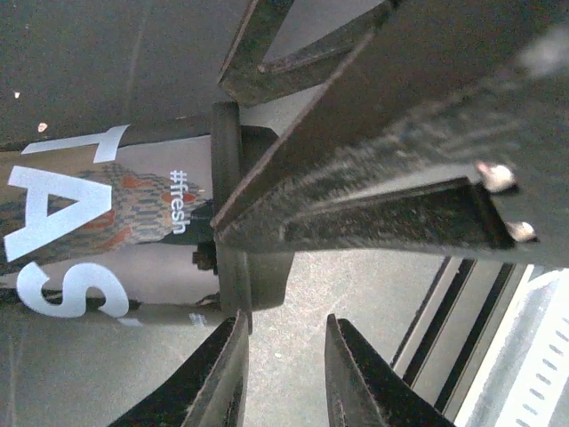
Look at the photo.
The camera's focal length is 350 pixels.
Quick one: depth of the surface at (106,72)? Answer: 16.9 centimetres
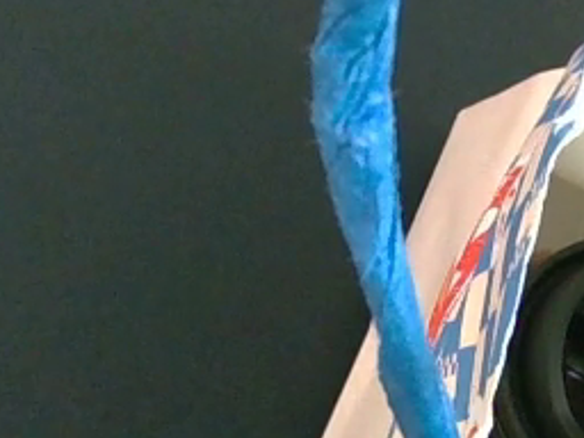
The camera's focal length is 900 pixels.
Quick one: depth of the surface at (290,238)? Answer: 38.1 centimetres
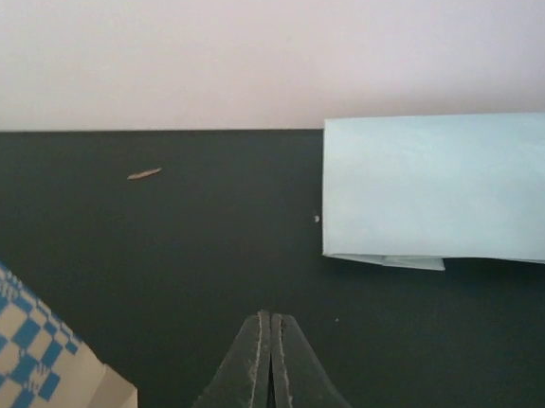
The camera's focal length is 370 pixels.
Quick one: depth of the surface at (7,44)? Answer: 46.8 centimetres
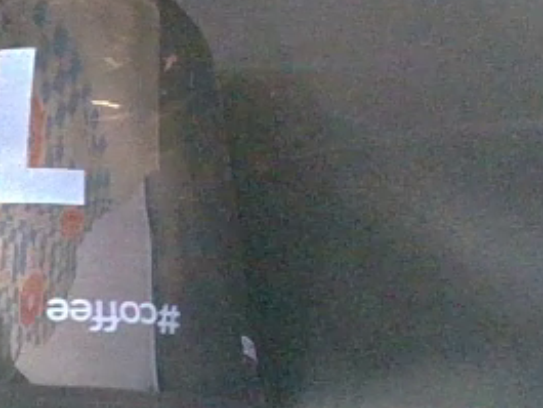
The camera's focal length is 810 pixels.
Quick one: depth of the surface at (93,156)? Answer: 12.8 centimetres
